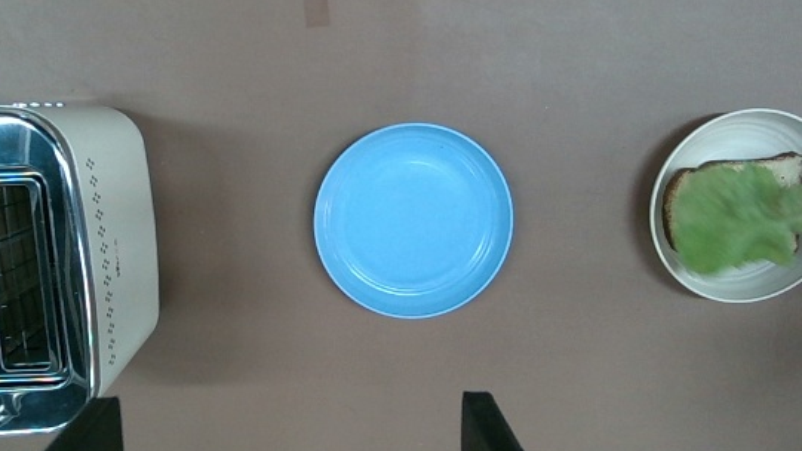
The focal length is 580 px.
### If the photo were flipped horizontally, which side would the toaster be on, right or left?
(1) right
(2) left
(1) right

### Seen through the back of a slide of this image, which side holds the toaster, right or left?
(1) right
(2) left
(1) right

